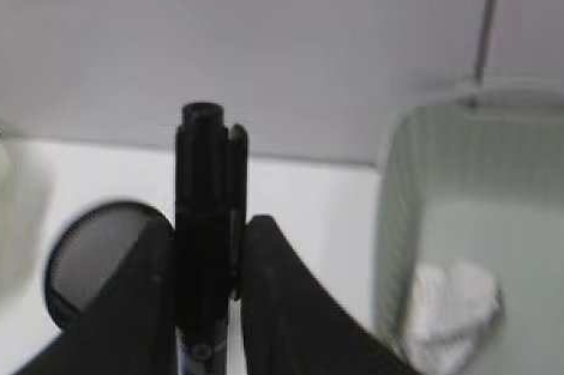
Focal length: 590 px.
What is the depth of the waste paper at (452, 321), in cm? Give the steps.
Actual size ~ 5.2 cm
Opposite edges: (409, 313), (495, 329)
Apparent size = sqrt((495 - 409)**2 + (329 - 313)**2) = 87 px
Depth = focal length * actual size / apparent size = 590 * 5.2 / 87 = 35.3 cm
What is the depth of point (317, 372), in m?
0.069
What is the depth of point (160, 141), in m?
0.490
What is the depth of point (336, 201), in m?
0.430
